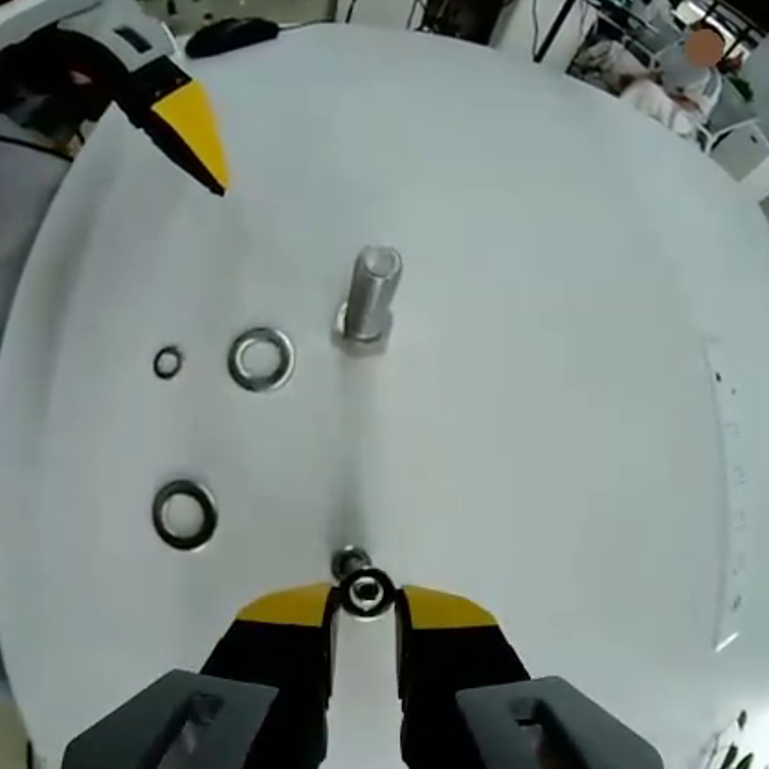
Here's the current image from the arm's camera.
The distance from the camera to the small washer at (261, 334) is 201 millimetres.
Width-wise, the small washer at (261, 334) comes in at 35 millimetres.
